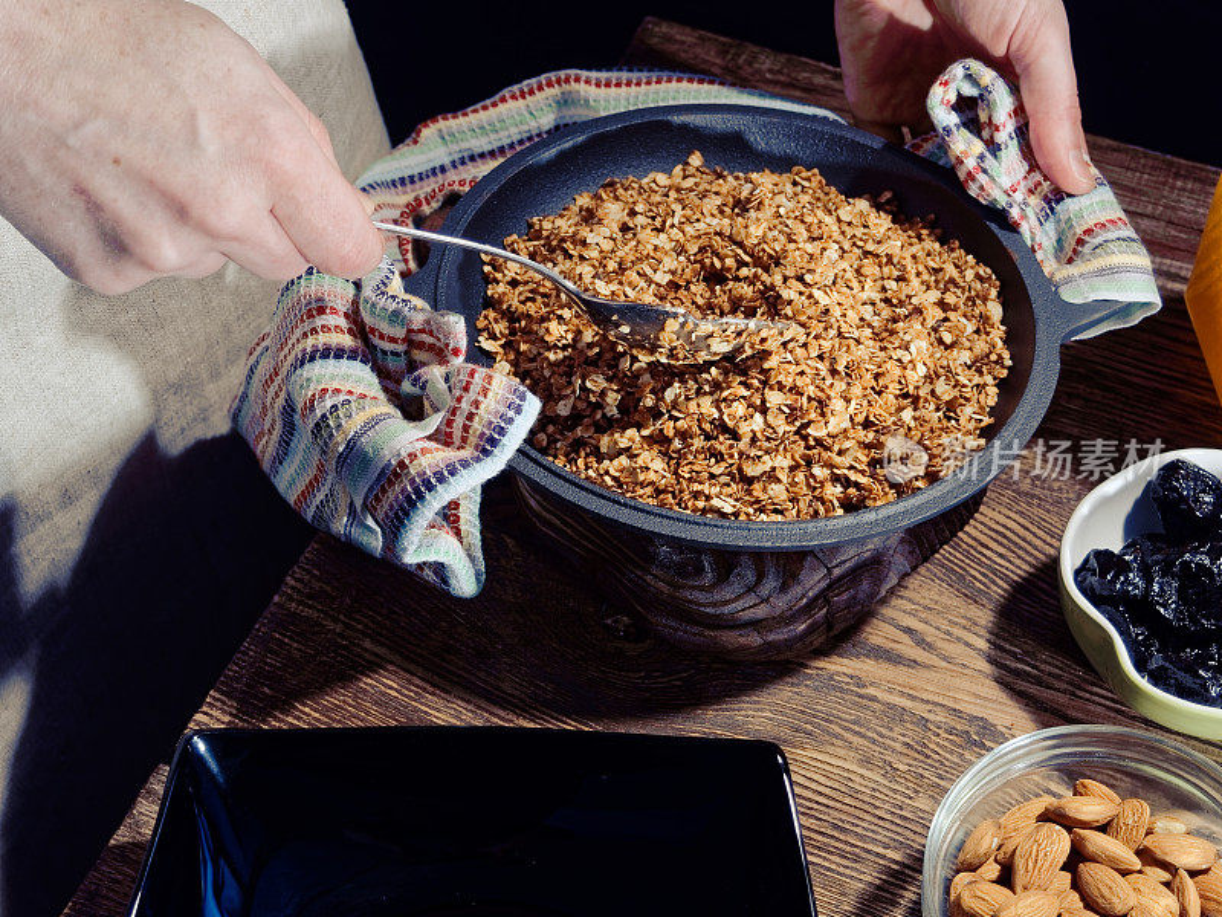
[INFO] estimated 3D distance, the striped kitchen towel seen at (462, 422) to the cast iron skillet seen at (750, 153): 206 mm
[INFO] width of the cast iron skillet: 260 mm
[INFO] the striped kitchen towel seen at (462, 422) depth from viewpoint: 663 mm
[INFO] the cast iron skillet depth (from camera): 780 mm
